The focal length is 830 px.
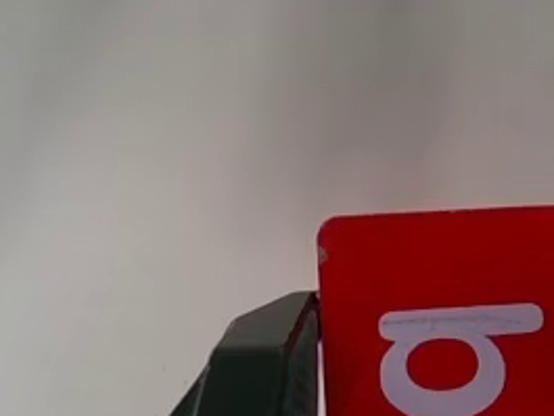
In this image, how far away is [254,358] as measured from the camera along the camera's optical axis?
3.07 inches

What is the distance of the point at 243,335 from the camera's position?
8.5cm

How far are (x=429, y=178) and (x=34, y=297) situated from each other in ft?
0.23

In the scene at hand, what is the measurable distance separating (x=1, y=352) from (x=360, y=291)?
7.9 centimetres

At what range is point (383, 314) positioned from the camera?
9.8 centimetres

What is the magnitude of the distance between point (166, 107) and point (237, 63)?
1.4 centimetres

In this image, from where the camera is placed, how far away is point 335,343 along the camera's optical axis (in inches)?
3.86

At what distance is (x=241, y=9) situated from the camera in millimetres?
145

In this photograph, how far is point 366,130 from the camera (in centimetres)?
14.5

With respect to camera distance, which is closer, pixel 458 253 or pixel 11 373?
pixel 458 253

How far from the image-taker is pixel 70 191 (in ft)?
0.49

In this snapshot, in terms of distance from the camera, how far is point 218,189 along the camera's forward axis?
0.15m

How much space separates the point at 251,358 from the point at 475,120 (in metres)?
0.08

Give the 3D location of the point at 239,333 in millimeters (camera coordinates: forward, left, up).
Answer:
(86, 4, -13)

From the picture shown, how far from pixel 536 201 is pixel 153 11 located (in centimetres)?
7.4

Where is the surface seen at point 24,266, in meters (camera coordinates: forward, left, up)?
(0.150, 0.043, -0.010)

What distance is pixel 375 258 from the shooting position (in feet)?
0.33

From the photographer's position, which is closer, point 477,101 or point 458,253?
point 458,253

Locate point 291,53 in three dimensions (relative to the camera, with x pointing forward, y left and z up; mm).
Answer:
(145, -3, 27)
